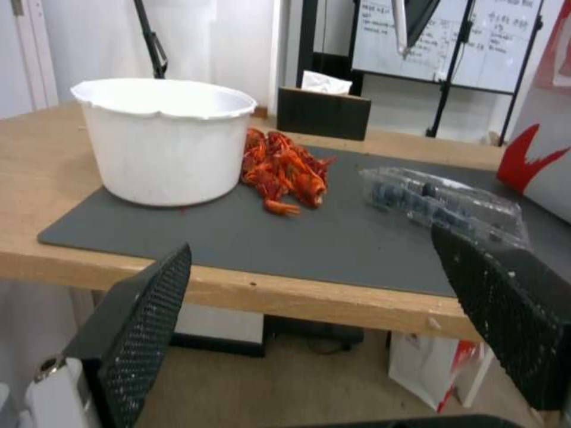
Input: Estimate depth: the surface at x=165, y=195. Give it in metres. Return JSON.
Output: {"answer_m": 0.338}
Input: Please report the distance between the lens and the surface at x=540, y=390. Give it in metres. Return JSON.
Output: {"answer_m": 0.070}
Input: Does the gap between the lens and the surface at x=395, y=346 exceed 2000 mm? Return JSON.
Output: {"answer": false}
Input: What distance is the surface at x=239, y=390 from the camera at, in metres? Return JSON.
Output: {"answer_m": 1.079}
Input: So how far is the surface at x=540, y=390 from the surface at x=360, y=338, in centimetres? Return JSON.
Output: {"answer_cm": 125.6}
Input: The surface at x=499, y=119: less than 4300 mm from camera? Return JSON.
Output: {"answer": true}
